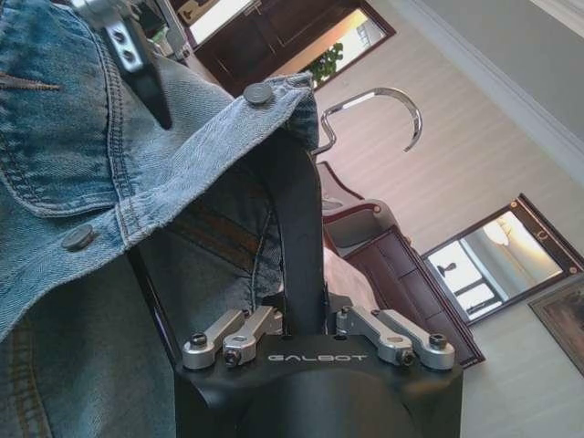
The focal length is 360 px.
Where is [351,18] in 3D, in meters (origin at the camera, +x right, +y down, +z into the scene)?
(0.786, -2.485, 4.312)

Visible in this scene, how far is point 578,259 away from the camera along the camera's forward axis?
2586 millimetres

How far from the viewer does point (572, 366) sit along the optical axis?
2.466 m

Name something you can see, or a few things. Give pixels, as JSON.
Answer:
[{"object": "hook", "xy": [390, 92]}]

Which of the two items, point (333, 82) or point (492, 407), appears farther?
point (333, 82)

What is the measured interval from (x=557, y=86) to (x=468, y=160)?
0.814 meters

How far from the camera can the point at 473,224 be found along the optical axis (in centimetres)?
296.7

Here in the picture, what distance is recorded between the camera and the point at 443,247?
9.884 ft

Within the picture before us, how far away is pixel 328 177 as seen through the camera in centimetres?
358.5

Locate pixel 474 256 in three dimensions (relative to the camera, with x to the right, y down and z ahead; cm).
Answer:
(153.2, 28.9, 290.0)

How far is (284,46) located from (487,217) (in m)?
3.016

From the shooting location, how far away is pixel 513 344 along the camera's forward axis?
264.3 centimetres

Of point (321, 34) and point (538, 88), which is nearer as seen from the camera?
point (538, 88)

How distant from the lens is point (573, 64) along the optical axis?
7.730ft

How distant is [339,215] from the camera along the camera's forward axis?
280.1 cm

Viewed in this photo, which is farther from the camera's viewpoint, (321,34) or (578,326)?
(321,34)

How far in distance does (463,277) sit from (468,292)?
0.122m

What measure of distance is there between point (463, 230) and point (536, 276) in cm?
62.0
